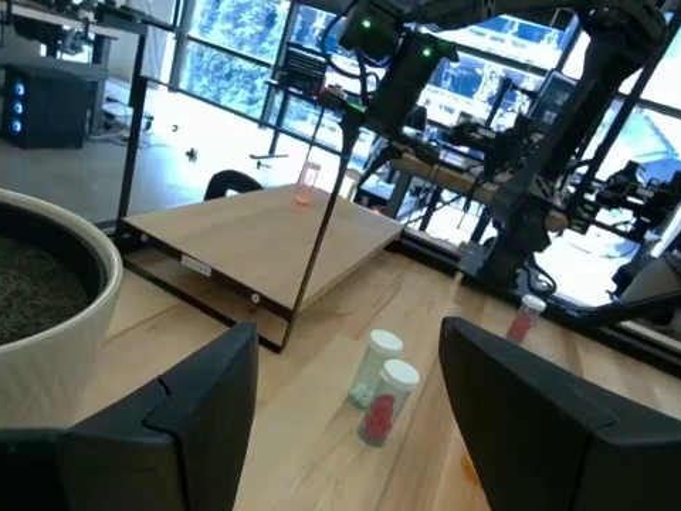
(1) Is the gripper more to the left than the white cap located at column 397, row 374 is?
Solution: Yes.
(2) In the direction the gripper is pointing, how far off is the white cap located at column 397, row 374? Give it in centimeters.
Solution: About 17.9 cm.
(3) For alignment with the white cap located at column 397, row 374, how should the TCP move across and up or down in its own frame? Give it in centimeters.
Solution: Right by 5.3 cm, then down by 12.9 cm.
